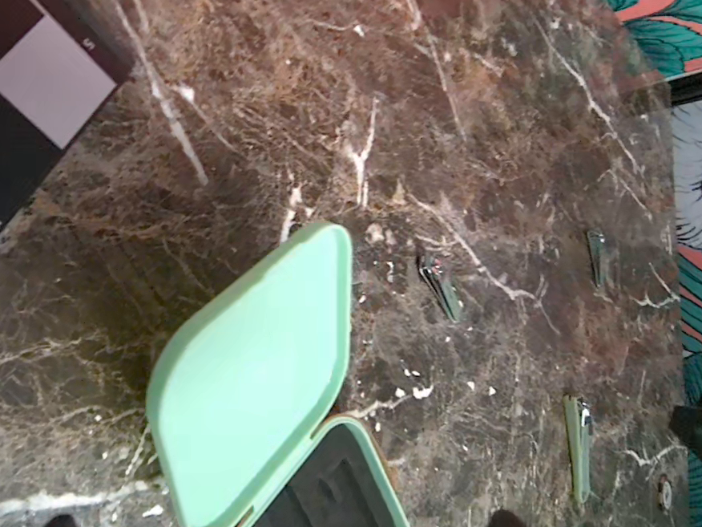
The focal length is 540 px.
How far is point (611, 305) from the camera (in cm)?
56.7
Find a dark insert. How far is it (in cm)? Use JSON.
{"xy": [327, 524], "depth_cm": 26.9}
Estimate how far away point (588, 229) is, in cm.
54.9
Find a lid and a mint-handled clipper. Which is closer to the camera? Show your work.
Lid: pixel (247, 380), depth ≈ 20.0 cm
Mint-handled clipper: pixel (578, 414), depth ≈ 47.1 cm
Comparison: 20.0 < 47.1
Closer: lid
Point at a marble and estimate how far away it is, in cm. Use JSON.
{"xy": [423, 96], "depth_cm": 38.3}
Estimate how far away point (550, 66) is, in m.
0.528
